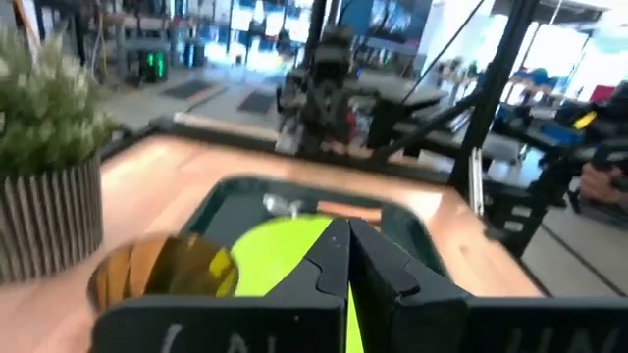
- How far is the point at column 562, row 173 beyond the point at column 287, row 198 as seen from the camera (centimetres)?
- The camera's distance to the point at column 562, row 173 is greater than its distance to the point at column 287, row 198 by 17.4 cm.
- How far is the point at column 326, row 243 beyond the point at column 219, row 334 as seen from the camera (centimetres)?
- The camera's distance to the point at column 326, row 243 is greater than its distance to the point at column 219, row 334 by 4.7 cm.
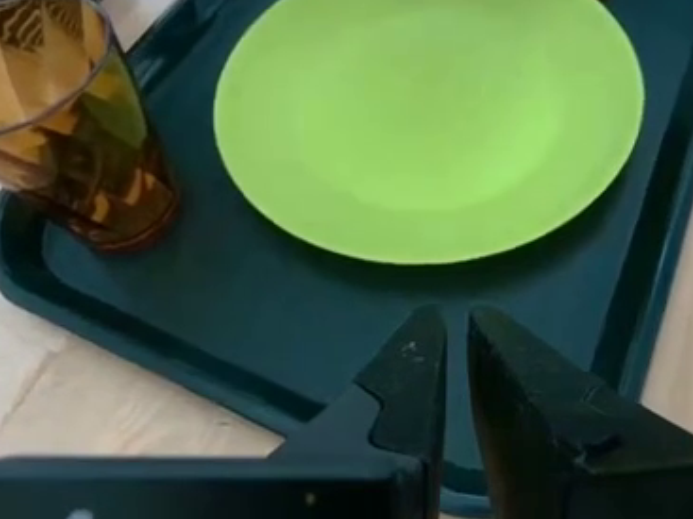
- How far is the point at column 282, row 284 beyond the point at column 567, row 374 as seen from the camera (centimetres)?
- The camera's distance to the point at column 282, row 284 is greater than its distance to the point at column 567, row 374 by 24.9 cm.
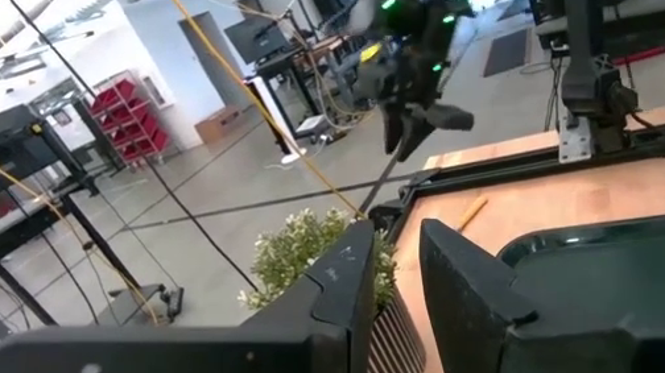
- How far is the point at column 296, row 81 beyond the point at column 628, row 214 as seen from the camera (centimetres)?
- The camera's distance to the point at column 296, row 81 is greater than its distance to the point at column 628, row 214 by 478.3 cm.
